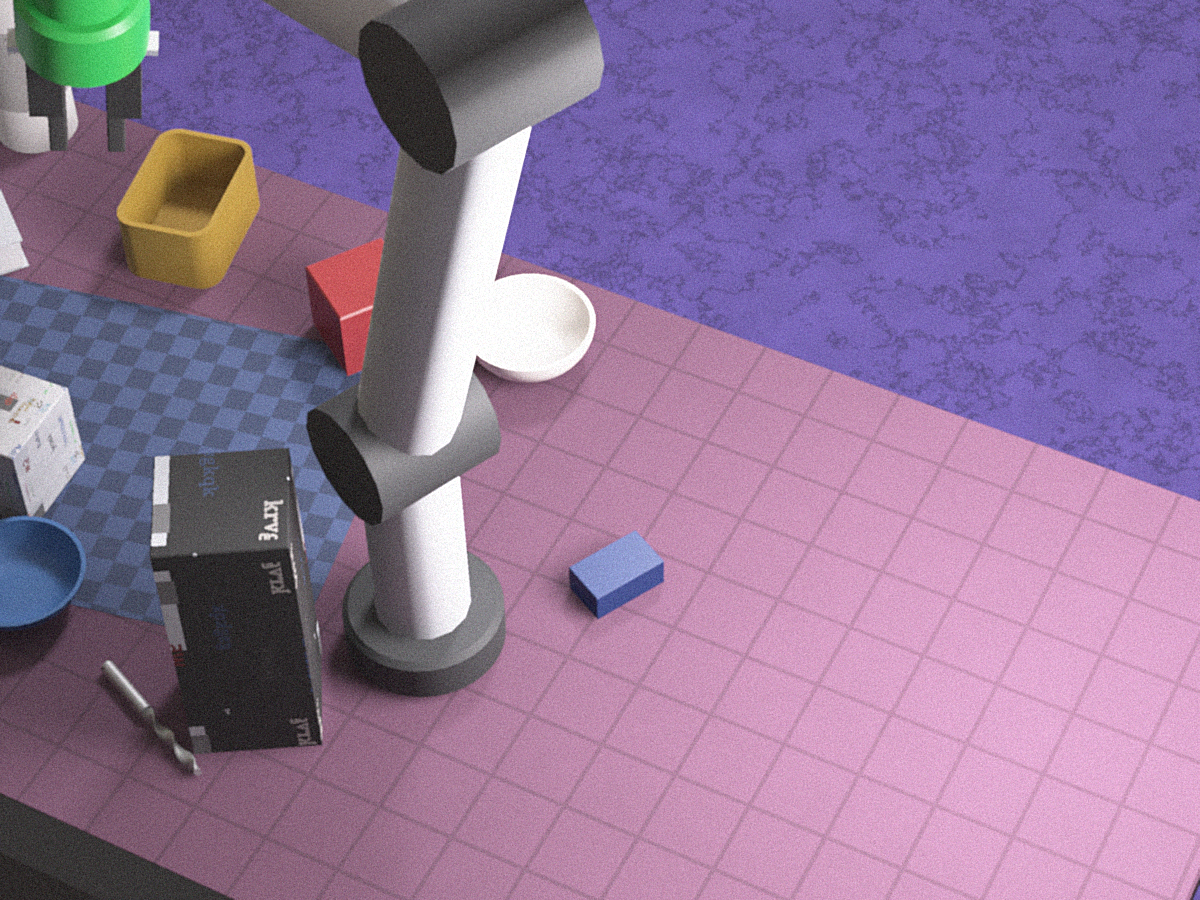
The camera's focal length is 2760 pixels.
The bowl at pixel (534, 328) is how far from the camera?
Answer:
approximately 6.3 feet
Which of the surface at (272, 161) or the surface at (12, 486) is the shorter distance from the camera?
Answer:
the surface at (12, 486)
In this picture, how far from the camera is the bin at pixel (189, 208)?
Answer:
approximately 6.6 feet
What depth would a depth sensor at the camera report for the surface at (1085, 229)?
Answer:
approximately 10.6 feet
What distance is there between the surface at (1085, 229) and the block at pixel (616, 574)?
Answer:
approximately 5.3 feet
